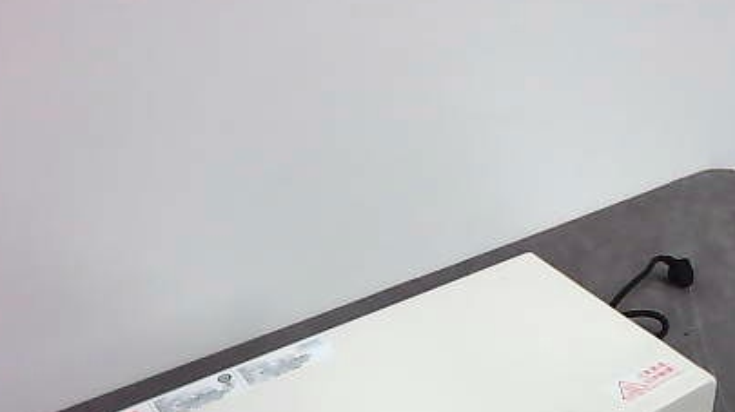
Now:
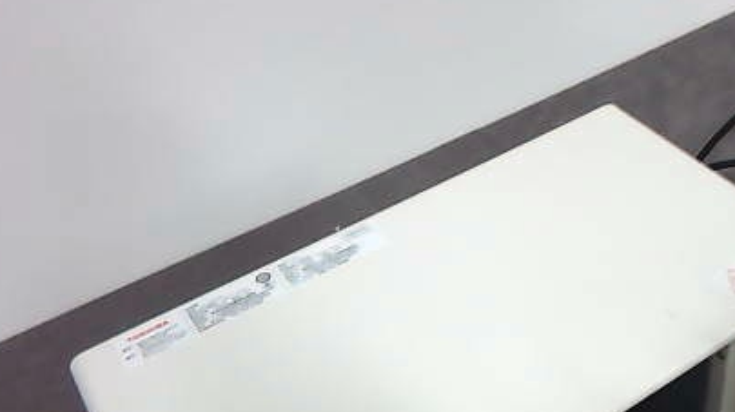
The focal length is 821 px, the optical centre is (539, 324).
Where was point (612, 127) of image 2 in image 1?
[530, 271]
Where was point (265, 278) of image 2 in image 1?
[226, 378]
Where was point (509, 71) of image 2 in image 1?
[447, 230]
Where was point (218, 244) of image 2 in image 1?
[169, 369]
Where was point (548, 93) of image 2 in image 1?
[482, 251]
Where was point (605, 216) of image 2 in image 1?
[521, 338]
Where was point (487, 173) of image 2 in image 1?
[424, 302]
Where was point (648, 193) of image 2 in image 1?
[558, 322]
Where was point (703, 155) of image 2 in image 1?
[613, 304]
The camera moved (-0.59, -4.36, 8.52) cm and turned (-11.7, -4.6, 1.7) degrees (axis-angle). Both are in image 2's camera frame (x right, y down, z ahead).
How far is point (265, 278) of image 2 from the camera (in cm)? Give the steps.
Same point in image 1: (226, 378)
Lens distortion: small
Corrected for the turn = (226, 378) rotated by (11.7, 4.6, -1.7) degrees = (297, 218)
Disparity in y = 218 − 278 = -60 px
Pixels from centre = 218 − 324 = -106 px
Depth = (focal length × move down − pixels from centre × move ahead) / disparity = (821 × (-4.36) − (-106) × 8.52) / (-60) = (-3579.56 − (-903.12)) / (-60) = -2676.44 / (-60) = 44.6 cm
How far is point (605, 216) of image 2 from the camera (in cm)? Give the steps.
Same point in image 1: (521, 338)
Lens distortion: small
Corrected for the turn = (521, 338) rotated by (11.7, 4.6, -1.7) degrees = (585, 168)
Disparity in y = 168 − 216 = -48 px
Pixels from centre = 168 − 324 = -156 px
Depth = (focal length × move down − pixels from centre × move ahead) / disparity = (821 × (-4.36) − (-156) × 8.52) / (-48) = (-3579.56 − (-1329.12)) / (-48) = -2250.44 / (-48) = 46.9 cm
